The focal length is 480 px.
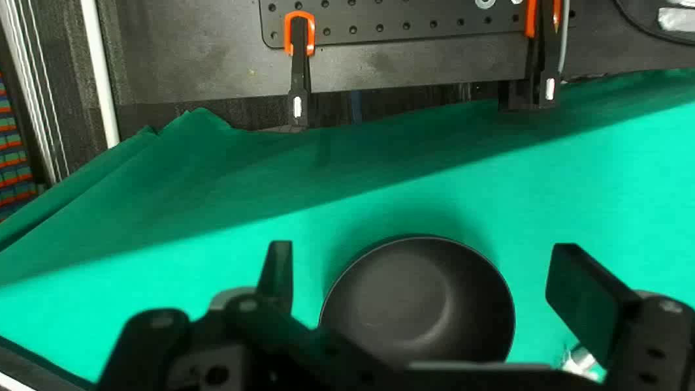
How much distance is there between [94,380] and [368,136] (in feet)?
1.508

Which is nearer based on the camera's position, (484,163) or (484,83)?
(484,163)

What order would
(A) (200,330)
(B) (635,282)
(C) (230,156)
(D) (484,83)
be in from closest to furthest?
(A) (200,330) < (B) (635,282) < (D) (484,83) < (C) (230,156)

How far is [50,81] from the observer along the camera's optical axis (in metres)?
1.244

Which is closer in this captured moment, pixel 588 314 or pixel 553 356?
pixel 588 314

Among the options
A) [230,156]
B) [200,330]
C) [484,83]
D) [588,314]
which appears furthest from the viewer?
[230,156]

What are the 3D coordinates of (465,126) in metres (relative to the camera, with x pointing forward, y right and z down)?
(0.592, 0.144, -0.084)

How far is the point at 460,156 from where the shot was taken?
1.529 ft

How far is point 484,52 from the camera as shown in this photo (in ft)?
1.547

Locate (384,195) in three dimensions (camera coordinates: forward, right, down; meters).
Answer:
(0.446, 0.034, 0.000)

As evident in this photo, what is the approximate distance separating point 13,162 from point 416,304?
107.2 cm

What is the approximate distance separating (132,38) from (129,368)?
1.539ft

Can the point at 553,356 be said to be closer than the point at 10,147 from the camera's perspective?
Yes

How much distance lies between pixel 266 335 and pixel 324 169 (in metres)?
0.479

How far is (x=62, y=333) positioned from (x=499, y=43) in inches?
20.33

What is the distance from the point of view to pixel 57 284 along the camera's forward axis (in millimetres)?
457

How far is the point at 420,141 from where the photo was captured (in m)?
0.580

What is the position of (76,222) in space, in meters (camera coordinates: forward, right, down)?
(0.620, -0.357, 0.036)

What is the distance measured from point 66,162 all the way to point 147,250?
1.016 meters

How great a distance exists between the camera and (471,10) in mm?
454

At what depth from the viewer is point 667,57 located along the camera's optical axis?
1.601 ft

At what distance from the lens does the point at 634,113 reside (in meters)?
0.456

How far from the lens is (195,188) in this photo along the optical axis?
2.224 ft
